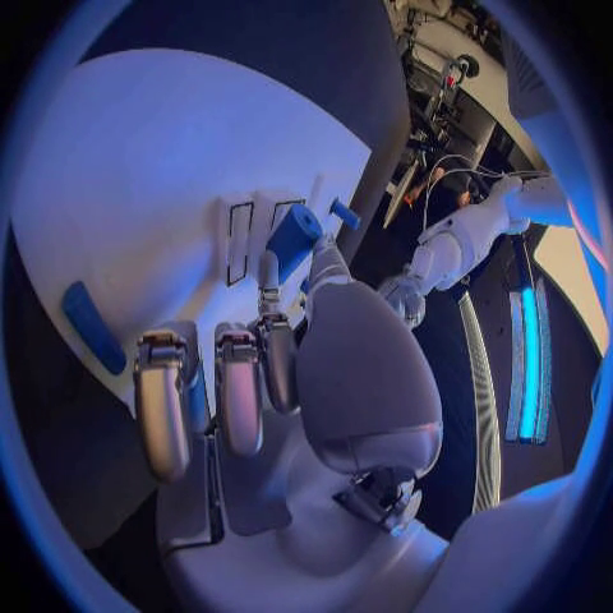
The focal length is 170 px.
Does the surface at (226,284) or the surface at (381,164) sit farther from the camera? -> The surface at (381,164), it's more distant.
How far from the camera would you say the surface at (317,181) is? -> The surface at (317,181) sits about 6.7 inches away.
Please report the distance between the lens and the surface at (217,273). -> Looks like 5.1 inches.
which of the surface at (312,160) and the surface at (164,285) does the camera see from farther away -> I think the surface at (312,160).
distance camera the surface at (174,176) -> Somewhere near 2.5 inches.
